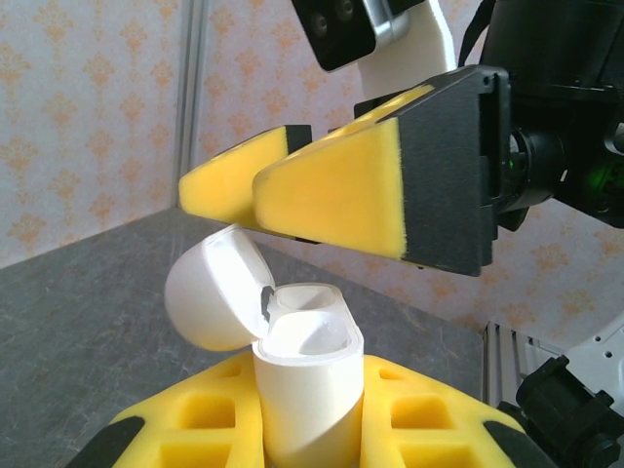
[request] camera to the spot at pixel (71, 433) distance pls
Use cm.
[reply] It's 37.7 centimetres away.
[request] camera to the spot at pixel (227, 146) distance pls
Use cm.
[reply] It's 84.1 centimetres away.
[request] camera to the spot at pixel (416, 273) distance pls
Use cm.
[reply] It's 75.6 centimetres away.
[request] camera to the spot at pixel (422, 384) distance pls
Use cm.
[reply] It's 7.3 centimetres away.
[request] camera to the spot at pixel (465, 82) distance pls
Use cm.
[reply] It's 9.9 centimetres away.
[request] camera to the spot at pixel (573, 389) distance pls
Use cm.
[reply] It's 37.1 centimetres away.
